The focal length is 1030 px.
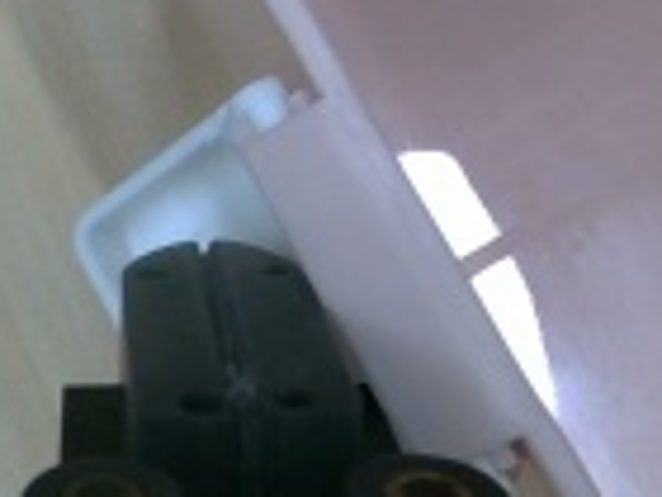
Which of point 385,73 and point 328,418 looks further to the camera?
point 385,73

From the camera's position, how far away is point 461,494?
3.04 inches

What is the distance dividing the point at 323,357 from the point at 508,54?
0.455 ft

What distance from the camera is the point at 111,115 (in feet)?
0.71

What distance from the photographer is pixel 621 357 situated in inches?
8.39

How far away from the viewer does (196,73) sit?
217mm

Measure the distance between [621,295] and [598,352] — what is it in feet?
0.04

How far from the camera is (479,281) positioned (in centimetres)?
21.3

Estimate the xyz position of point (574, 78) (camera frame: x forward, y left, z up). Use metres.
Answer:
(0.217, -0.046, 0.033)

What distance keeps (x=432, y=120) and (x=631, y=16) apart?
0.04 meters

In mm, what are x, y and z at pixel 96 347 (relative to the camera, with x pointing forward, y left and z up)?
(212, 49, -21)

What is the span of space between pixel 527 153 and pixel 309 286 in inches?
4.66

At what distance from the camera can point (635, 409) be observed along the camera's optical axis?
0.697 ft

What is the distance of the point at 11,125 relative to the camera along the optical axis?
0.22 m

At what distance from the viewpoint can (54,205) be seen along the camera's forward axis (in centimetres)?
21.5

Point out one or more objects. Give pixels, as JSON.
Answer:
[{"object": "white latch", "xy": [172, 210]}]
